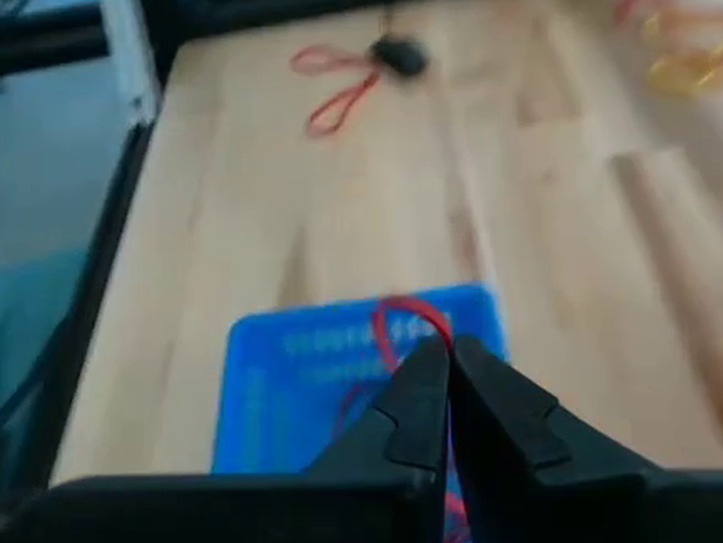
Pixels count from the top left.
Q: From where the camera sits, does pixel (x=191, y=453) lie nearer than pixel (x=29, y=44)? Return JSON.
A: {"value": true}
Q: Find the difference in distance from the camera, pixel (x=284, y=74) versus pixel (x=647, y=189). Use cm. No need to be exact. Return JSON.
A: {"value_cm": 14}
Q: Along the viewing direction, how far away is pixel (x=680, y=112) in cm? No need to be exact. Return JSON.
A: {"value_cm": 34}
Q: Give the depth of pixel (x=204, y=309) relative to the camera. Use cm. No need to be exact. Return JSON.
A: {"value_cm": 32}
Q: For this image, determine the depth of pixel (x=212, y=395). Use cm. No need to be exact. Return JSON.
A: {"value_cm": 29}
